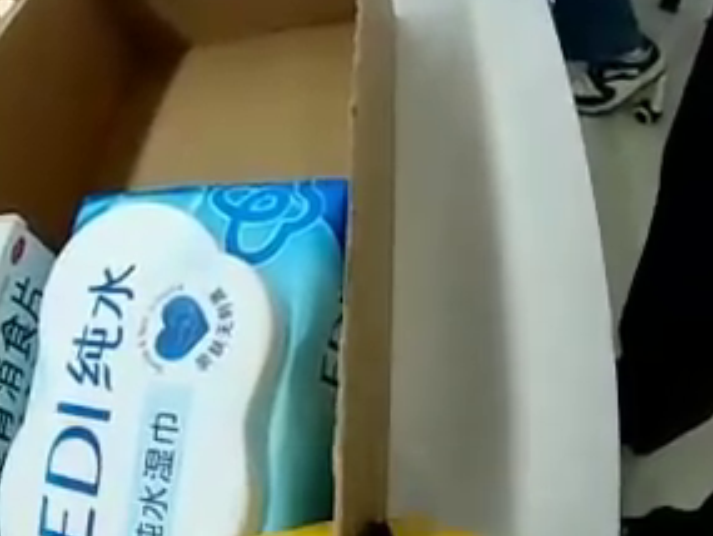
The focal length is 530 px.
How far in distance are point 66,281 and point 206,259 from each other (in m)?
0.04

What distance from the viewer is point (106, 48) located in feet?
0.79

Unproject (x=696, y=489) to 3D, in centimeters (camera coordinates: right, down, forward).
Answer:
(62.3, 39.1, 75.8)

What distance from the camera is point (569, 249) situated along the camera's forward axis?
186mm

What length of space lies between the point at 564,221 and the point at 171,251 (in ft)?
0.46

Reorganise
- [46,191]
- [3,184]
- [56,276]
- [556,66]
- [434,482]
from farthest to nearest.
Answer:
[556,66] → [46,191] → [3,184] → [434,482] → [56,276]

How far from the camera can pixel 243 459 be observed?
0.11m

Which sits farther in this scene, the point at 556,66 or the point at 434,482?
the point at 556,66

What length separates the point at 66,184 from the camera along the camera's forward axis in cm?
21.7

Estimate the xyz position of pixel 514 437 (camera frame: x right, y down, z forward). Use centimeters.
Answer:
(5.1, 5.4, 15.9)

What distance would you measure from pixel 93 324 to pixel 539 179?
169 millimetres

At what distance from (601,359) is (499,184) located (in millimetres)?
80

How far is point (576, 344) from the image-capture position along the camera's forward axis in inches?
6.67

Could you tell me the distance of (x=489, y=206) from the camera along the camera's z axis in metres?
0.20

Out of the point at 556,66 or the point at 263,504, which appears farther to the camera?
the point at 556,66

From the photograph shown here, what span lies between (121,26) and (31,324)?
0.18 metres

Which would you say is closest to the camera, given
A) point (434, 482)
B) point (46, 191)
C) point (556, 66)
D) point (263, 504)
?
point (263, 504)

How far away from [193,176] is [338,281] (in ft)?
0.40

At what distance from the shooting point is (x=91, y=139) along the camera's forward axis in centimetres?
23.6

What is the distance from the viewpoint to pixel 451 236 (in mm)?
197

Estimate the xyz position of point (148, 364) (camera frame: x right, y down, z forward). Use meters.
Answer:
(-0.050, 0.023, 0.119)

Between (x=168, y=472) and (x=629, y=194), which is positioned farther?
(x=629, y=194)

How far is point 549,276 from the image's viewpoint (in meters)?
0.18
